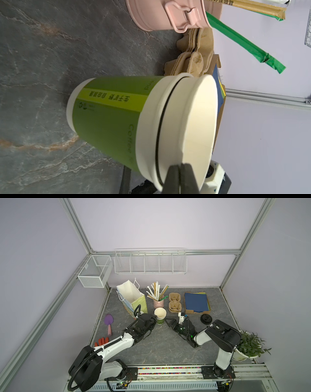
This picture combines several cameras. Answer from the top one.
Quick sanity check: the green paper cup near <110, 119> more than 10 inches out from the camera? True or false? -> false
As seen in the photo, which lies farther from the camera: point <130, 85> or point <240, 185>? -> point <240, 185>
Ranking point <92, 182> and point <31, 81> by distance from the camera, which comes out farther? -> point <92, 182>
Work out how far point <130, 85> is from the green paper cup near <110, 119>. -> 1.1 inches
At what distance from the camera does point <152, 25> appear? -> 9.7 inches
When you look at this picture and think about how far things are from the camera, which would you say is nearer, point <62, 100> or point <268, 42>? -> point <62, 100>
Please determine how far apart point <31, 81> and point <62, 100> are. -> 1.3 inches
